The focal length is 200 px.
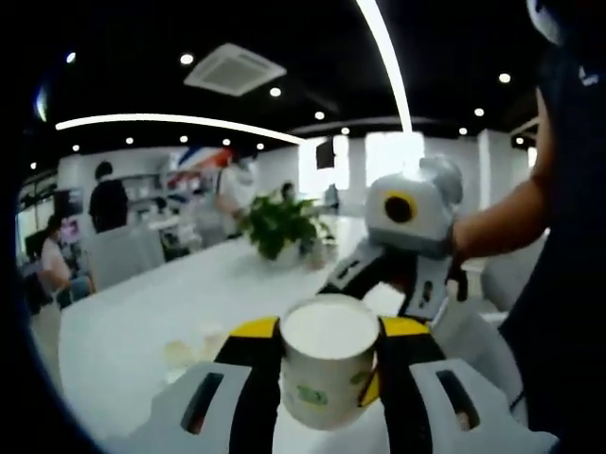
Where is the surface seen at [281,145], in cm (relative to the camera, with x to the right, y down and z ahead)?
(-139.6, -296.6, 627.8)

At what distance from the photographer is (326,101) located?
353.4 centimetres

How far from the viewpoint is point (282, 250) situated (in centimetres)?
82.5

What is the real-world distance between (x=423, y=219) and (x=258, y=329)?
5.33 inches

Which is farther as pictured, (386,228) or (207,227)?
(207,227)

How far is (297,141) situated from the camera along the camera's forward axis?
18.701 feet

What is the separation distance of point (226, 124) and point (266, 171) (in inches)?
132.82

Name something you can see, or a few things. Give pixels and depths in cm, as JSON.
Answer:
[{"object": "potted green plant", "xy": [281, 223], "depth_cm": 75.8}]

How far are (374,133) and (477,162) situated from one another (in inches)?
113.58

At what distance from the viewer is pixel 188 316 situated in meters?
0.48

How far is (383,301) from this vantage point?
581 millimetres

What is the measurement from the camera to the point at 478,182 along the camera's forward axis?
3815mm

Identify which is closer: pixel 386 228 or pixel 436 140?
pixel 386 228

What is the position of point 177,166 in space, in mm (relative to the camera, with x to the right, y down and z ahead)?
(-3704, -1680, 3950)

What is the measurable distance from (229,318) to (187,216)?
240.7cm

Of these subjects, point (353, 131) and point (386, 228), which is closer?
point (386, 228)

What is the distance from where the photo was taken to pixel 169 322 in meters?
0.43

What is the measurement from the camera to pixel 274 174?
6.64 metres
